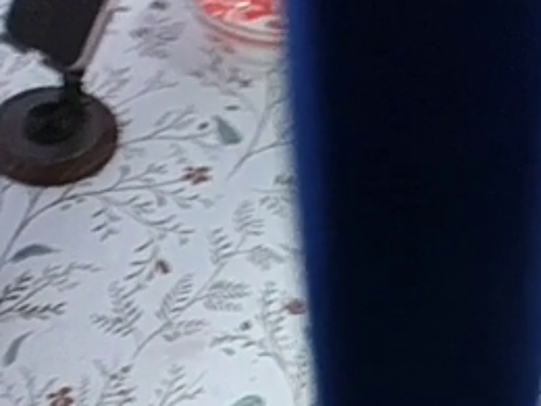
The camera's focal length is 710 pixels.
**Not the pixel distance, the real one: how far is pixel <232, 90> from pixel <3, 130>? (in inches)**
6.8

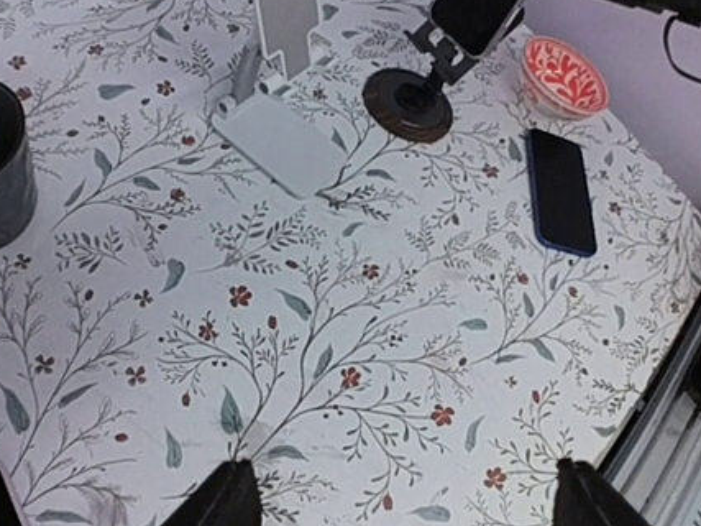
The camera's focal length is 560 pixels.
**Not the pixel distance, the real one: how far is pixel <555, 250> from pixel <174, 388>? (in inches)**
14.1

